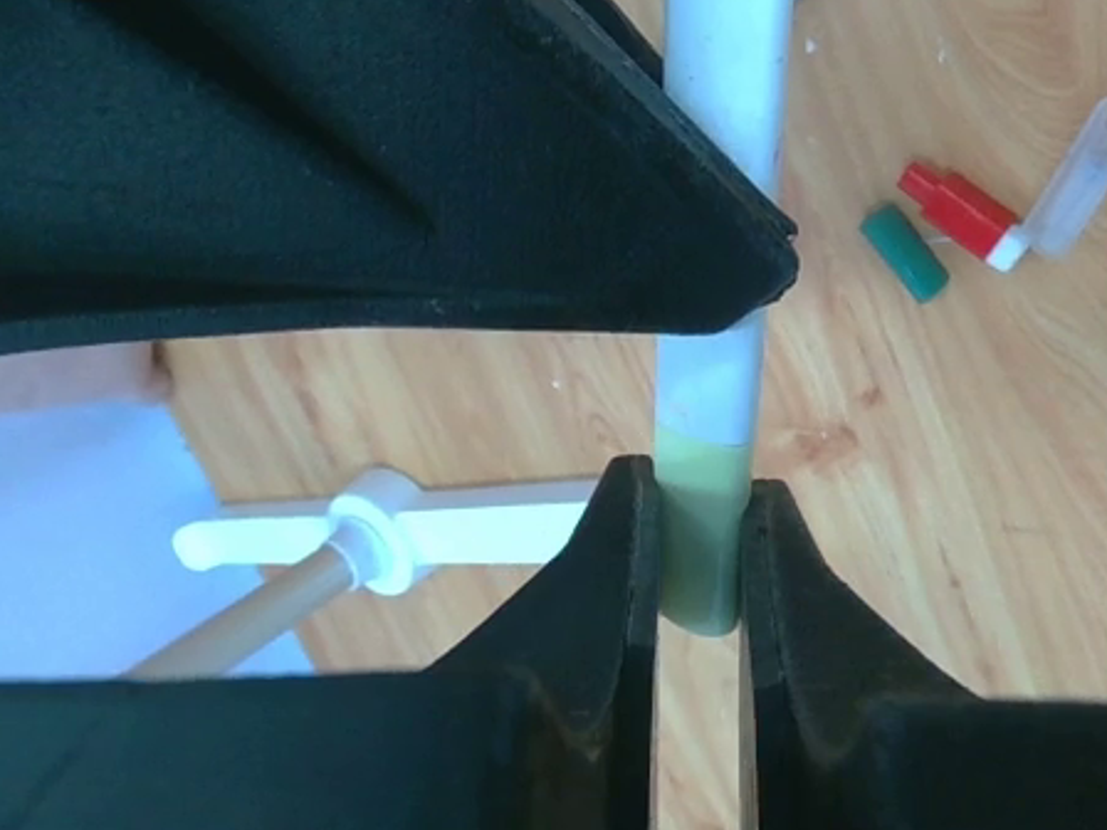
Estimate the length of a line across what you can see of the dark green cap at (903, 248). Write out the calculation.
Real size ≈ 3.1 cm
Edge pixels: (874, 211), (938, 293)
Size in pixels = √((938 − 874)² + (293 − 211)²) = 104 px
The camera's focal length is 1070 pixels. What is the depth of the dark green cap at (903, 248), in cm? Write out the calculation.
Depth = focal length × real size / size in pixels = 1070 × 3.1 / 104 = 31.9 cm
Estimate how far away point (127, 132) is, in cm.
9.0
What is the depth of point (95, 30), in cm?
7.9
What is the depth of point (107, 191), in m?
0.094
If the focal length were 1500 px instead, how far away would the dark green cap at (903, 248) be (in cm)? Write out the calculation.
Depth = focal length × real size / size in pixels = 1500 × 3.1 / 104 = 44.7 cm
